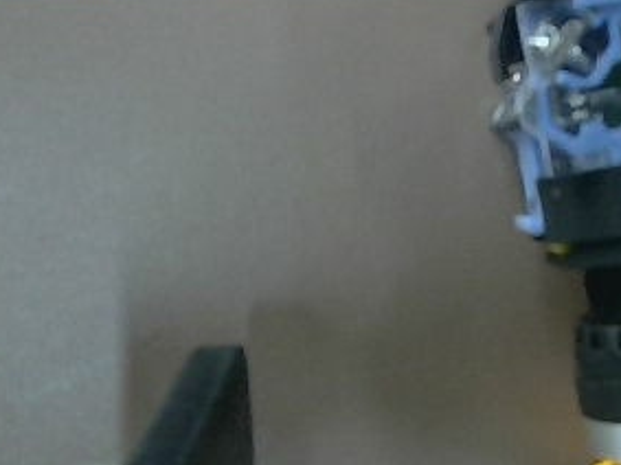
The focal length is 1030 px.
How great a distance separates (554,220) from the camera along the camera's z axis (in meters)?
0.138

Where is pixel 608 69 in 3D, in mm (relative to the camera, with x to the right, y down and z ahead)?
(40, -22, 132)

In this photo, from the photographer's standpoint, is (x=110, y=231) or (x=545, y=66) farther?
(x=110, y=231)

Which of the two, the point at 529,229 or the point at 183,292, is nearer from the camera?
the point at 529,229

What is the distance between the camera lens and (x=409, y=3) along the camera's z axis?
0.158m

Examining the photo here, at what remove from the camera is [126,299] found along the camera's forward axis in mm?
163

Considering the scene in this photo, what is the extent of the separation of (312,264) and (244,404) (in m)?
0.025

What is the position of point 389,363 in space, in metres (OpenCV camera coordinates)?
(0.012, 0.020, 0.164)

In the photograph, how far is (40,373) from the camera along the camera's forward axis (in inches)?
6.45

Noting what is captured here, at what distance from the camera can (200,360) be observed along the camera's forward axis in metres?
0.153

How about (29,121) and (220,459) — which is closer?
(220,459)

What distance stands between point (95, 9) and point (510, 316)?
0.079 m

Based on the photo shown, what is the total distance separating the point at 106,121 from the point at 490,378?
7.1 centimetres

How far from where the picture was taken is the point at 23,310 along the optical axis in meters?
0.163

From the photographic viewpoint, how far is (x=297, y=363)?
0.164 m

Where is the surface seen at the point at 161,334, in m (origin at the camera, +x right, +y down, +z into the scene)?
(-0.022, 0.015, 0.163)

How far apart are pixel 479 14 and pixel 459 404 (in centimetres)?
6.2

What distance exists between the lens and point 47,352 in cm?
16.4

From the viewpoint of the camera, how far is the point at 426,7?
0.158 metres

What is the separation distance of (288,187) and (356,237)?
1.3cm
